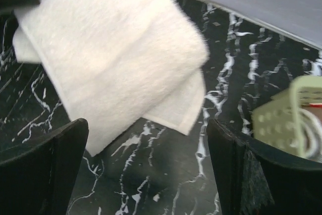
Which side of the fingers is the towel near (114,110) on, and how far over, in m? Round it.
Left: 0.04 m.
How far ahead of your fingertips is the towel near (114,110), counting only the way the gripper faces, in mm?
About 47 mm.
